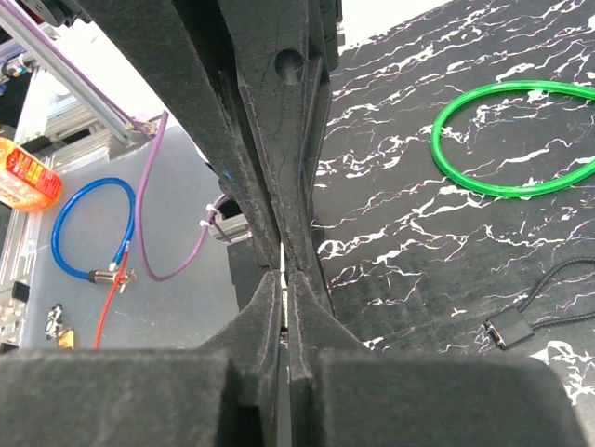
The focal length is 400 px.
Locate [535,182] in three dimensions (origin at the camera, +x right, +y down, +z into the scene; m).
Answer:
(0.286, -0.049, 0.487)

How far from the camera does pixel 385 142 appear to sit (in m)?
0.591

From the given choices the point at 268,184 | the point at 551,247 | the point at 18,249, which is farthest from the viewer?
the point at 18,249

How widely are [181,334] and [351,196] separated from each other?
0.985 ft

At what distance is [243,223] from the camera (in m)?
0.597

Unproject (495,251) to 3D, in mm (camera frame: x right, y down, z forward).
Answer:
(226, 32, 462)

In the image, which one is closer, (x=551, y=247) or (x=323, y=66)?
(x=323, y=66)

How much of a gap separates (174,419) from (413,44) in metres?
0.740

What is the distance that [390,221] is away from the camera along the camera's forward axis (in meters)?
0.524

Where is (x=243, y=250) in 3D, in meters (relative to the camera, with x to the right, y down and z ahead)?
(-0.078, 0.039, 0.577)

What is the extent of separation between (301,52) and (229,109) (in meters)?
0.027

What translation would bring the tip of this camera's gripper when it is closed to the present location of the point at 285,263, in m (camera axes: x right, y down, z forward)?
(0.006, -0.004, 0.001)

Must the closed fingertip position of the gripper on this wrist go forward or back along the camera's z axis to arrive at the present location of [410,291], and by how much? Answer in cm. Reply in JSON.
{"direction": "forward", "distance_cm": 32.3}

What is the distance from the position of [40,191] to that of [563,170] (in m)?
0.837

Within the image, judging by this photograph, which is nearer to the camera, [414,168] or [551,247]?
[551,247]

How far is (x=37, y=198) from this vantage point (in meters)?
0.745

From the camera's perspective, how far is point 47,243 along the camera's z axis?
0.725 m

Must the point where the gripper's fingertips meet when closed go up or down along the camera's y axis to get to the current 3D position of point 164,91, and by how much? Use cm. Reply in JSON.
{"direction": "up", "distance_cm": 5.5}

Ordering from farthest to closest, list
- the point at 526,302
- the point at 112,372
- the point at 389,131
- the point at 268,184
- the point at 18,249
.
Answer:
1. the point at 18,249
2. the point at 389,131
3. the point at 526,302
4. the point at 268,184
5. the point at 112,372

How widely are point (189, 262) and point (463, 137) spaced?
427 millimetres

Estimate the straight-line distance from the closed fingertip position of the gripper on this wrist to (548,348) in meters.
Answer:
0.375

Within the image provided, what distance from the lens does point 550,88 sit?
1.769 ft

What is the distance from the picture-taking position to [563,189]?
18.56 inches

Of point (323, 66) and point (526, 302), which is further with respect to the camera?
point (526, 302)

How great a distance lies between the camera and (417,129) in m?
0.582

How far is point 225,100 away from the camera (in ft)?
0.381

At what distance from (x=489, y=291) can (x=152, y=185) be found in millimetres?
559
